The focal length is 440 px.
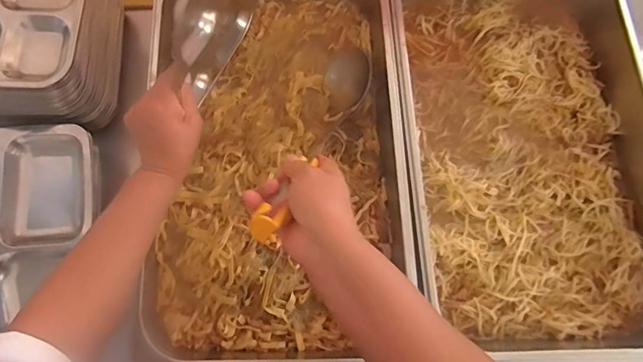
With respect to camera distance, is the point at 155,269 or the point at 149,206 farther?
the point at 155,269

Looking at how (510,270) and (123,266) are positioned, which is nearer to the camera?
(123,266)

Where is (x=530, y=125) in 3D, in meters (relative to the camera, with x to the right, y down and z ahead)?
(0.288, -0.079, 0.653)

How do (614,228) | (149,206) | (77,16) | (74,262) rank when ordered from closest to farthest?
(74,262) < (149,206) < (77,16) < (614,228)

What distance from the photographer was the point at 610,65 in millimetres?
700

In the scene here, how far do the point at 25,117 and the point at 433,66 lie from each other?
1.937ft

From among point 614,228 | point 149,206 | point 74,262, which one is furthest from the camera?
point 614,228

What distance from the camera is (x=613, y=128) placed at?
0.66 m

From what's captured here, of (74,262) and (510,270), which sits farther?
(510,270)

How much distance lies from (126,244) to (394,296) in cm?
26.1

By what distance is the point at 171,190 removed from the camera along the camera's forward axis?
455mm

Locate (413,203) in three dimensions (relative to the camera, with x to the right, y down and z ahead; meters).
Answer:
(0.106, 0.026, 0.547)

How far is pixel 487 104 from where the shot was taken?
653 millimetres

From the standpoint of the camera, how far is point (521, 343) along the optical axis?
580 millimetres

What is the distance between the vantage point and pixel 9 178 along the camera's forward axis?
21.69 inches

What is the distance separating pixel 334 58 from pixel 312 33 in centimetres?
5.0

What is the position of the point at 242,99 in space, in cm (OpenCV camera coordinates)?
(-11.2, -11.4, 60.8)

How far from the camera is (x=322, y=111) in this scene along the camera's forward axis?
61.8cm

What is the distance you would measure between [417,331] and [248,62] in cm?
44.0

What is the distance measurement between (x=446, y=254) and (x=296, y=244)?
0.30 metres

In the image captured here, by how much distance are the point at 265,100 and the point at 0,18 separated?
35.8cm

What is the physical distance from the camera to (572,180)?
635 mm

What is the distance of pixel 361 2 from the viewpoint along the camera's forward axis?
0.65 m
